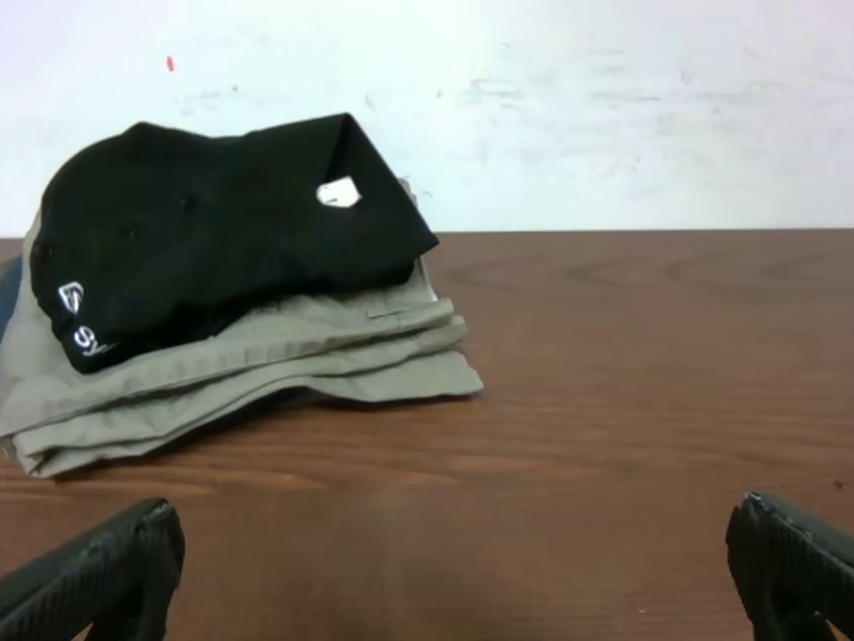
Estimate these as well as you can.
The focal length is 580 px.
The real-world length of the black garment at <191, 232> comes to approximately 230mm.
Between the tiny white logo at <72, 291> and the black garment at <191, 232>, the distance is 69mm.
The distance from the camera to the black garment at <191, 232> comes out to 334mm.
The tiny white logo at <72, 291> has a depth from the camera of 311mm.
